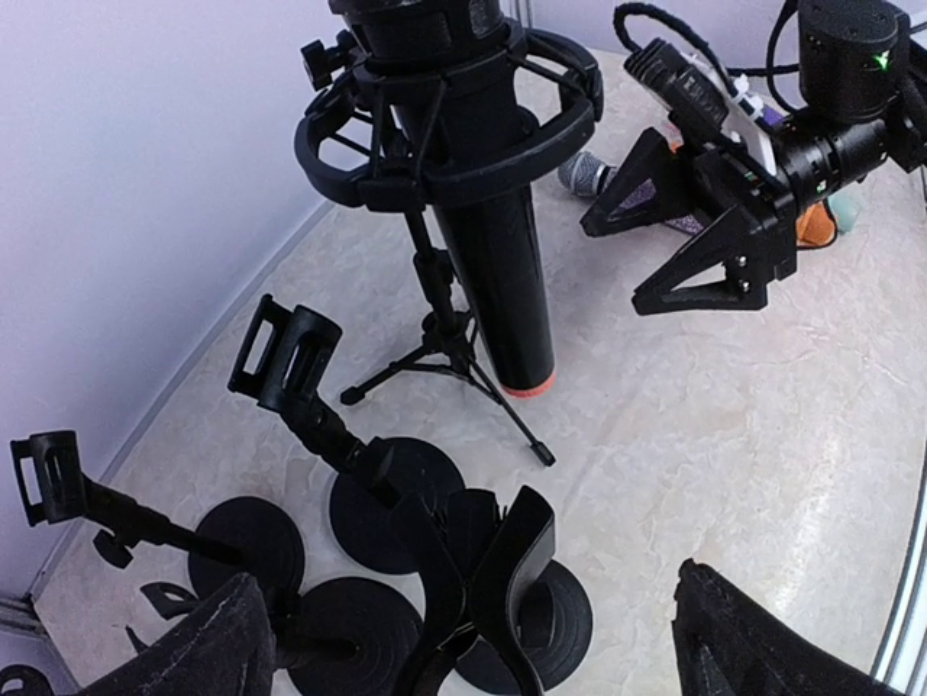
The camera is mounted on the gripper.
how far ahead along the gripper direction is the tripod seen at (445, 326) 28.1 cm from the fingertips.
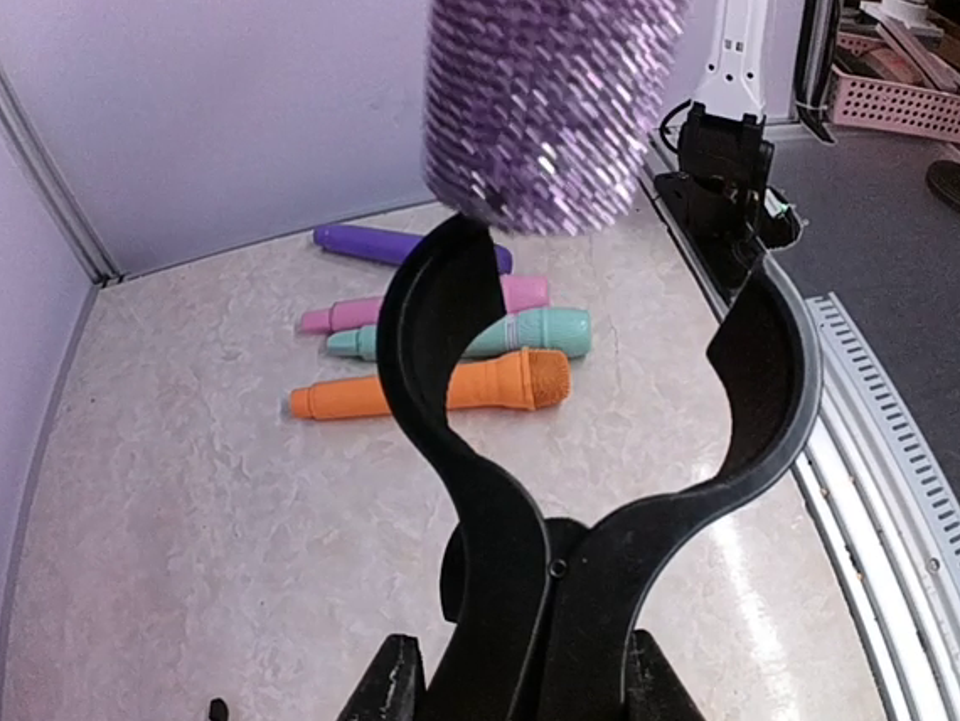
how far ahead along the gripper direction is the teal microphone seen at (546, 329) 38.4 cm from the fingertips.
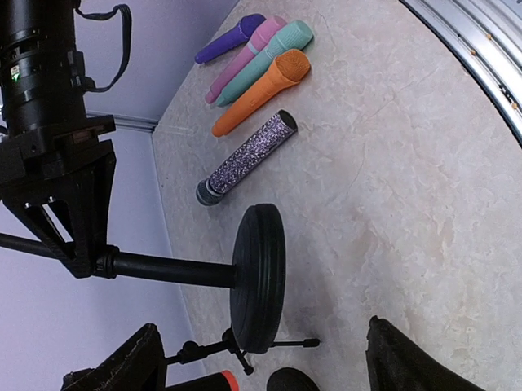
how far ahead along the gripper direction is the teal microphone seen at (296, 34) 36.4 cm from the fingertips.
